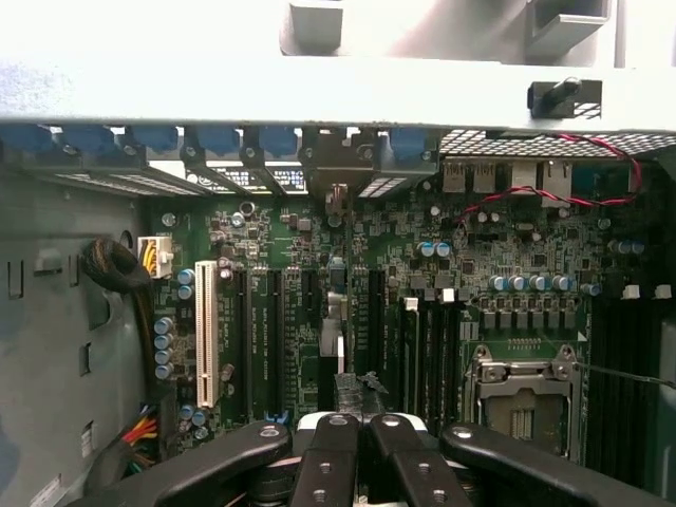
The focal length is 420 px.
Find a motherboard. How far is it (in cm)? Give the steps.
Position in the image: (456, 311)
Edges: (155, 299), (591, 313)
Span in pixels = sqrt((591 - 155)^2 + (313 - 299)^2) = 436 px
Physical span: about 27.4 cm
Distance from the camera = focal length * physical span / span in pixels = 420 * 27.4 / 436 = 26.4 cm
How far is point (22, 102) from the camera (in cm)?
10.0
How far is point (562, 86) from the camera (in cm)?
9.9
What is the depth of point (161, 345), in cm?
24.6
